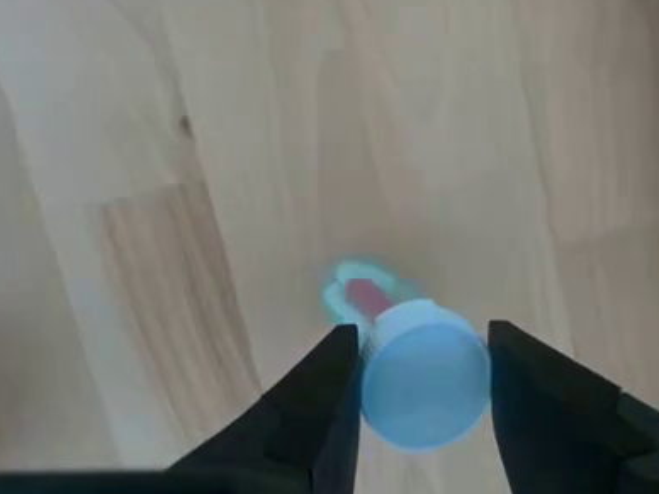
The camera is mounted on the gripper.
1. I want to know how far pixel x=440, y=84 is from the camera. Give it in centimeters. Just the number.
15.5
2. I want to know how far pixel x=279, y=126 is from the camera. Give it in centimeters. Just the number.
15.8
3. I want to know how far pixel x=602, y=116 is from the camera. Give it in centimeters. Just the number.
15.4
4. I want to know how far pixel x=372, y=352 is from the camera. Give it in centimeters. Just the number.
9.8
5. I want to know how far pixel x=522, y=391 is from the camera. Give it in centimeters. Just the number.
8.3
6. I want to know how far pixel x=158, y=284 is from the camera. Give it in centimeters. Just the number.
16.5
